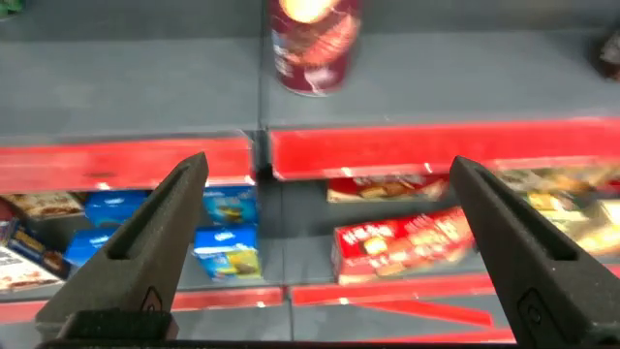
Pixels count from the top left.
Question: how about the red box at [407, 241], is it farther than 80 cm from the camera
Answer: No

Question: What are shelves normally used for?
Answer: They are used for storing or displaying items.

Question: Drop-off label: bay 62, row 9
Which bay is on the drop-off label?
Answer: The drop-off label says bay 62.

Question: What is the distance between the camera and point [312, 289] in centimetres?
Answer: Roughly 55.1 cm

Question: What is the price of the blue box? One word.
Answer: Unknown

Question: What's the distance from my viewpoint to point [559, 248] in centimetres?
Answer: Roughly 7.9 cm

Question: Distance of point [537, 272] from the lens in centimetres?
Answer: Roughly 7.5 cm

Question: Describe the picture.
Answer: Two dark gripper fingers point towards grey shelves with red front edges, which hold colourful packaged goods.

